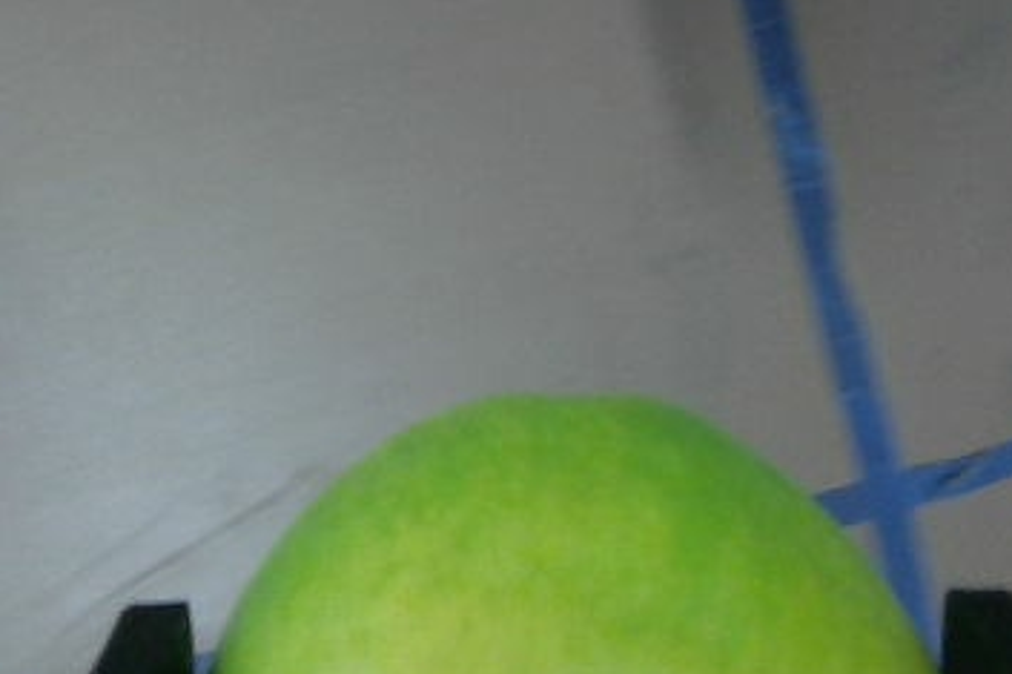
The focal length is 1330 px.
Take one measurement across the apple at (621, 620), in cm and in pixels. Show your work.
Real span ≈ 6.9 cm
Edge pixels: (230, 620), (907, 620)
Apparent span = 907 - 230 = 677 px
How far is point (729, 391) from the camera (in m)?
0.305
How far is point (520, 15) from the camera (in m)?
0.288
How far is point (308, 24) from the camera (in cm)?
29.0
